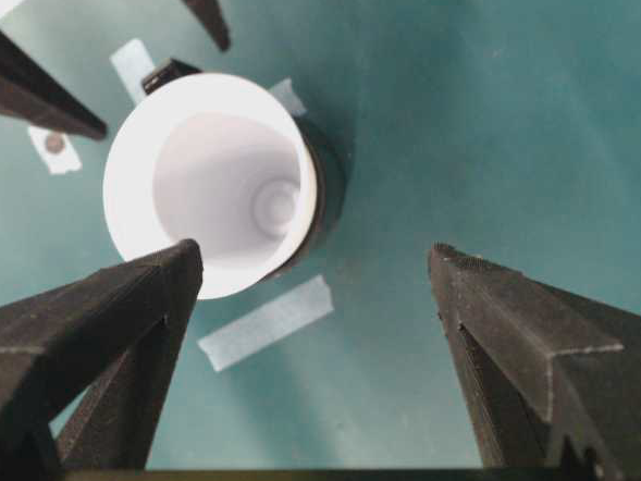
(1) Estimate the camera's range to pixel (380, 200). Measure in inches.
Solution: 12.0 in
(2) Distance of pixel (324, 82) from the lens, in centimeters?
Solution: 30.2 cm
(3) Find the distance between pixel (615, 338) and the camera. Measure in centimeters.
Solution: 8.8 cm
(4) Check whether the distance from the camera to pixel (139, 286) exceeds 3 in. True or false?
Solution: true
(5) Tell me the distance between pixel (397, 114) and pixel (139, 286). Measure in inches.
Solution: 8.1 in
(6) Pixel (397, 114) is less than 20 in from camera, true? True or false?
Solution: true
